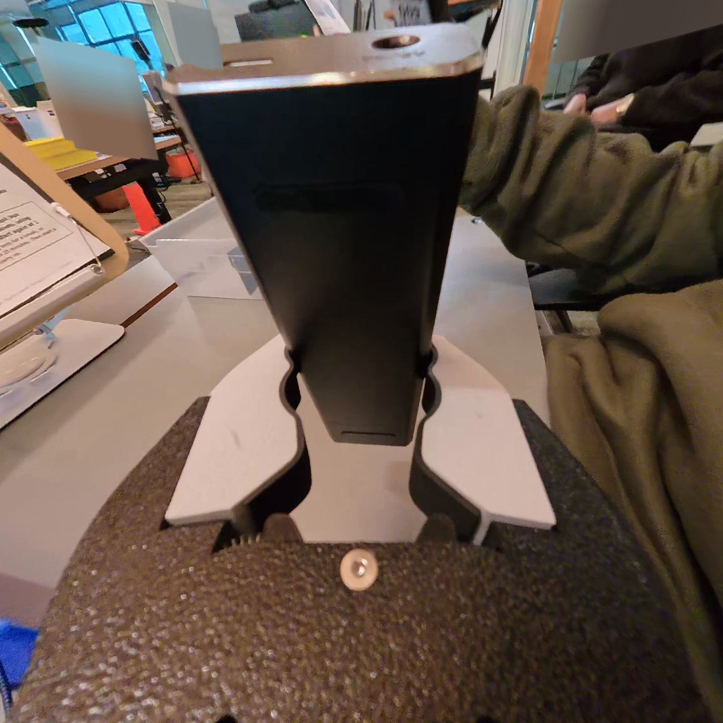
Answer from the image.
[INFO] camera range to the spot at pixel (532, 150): 32.8 cm
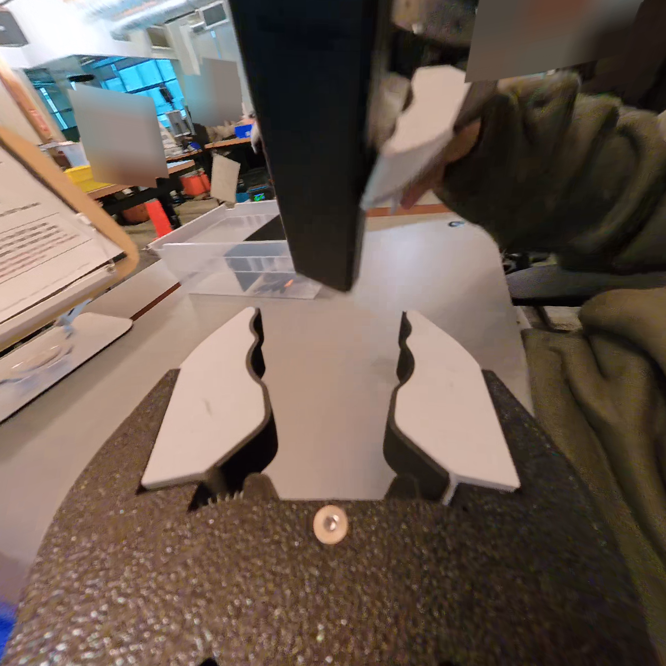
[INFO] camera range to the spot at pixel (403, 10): 15.2 cm
